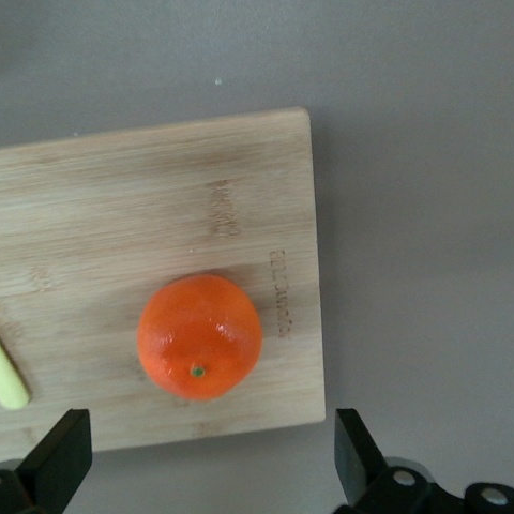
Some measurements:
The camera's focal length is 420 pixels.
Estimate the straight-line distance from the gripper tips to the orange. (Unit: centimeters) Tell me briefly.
The orange sits 7cm from the gripper's fingertips.
